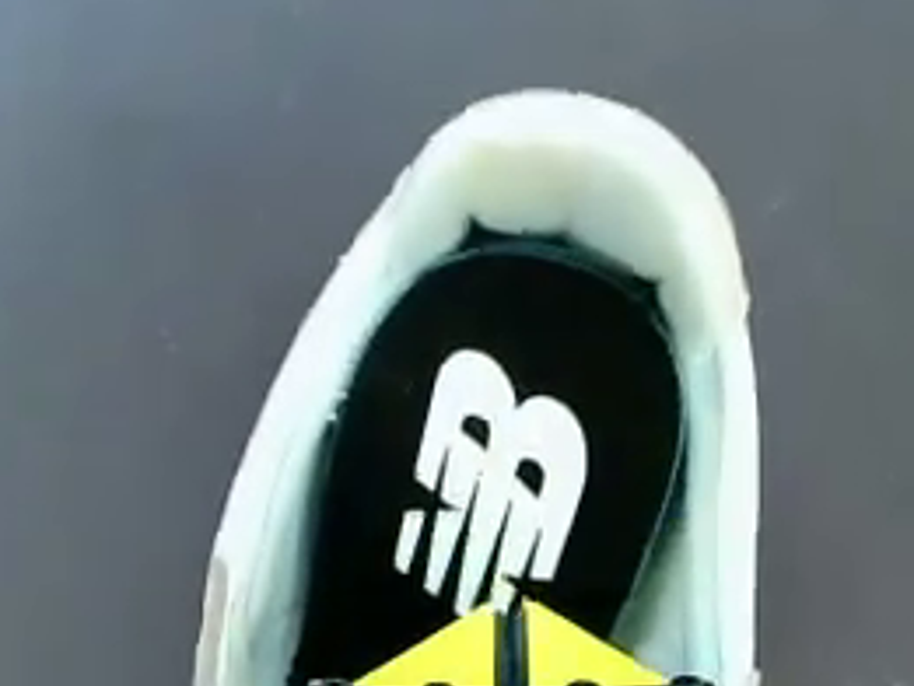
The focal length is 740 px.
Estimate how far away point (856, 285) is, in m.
0.226
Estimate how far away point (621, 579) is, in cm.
12.2
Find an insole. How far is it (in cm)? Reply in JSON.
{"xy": [509, 428], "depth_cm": 12.0}
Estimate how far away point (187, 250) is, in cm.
21.3
